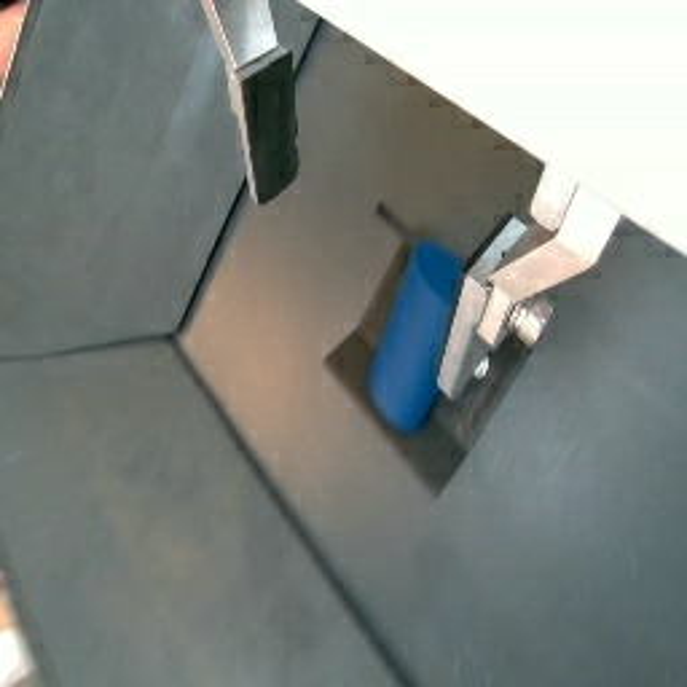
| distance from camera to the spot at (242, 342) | 43 cm |
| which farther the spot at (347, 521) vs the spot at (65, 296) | the spot at (65, 296) |
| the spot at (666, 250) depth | 27 cm |
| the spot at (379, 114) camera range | 37 cm |
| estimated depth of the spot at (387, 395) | 31 cm |
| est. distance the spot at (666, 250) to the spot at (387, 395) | 20 cm |
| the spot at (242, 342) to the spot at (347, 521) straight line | 17 cm |
